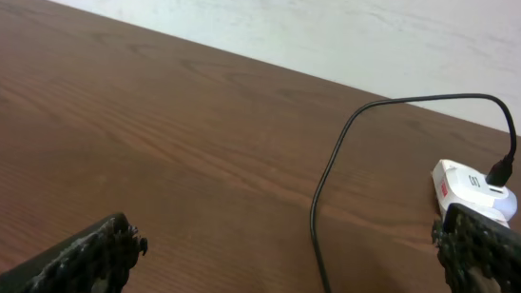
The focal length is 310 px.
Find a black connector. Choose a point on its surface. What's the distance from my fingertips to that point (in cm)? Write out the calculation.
Where the fingertips would meet: at (278, 238), depth ~ 9.5 cm
Black connector: at (501, 172), depth ~ 31.3 cm
Forward = object depth - fingertip depth = 31.3 - 9.5 = 21.8 cm
Right of the fingertips ~ 22.8 cm
Down from the fingertips ~ 1.4 cm
Straight-line distance = sqrt(forward**2 + right**2 + down**2) = sqrt(21.8**2 + 22.8**2 + 1.4**2) = 31.6 cm
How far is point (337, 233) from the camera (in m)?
0.303
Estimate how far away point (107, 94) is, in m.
0.441
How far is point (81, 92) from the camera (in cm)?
43.6
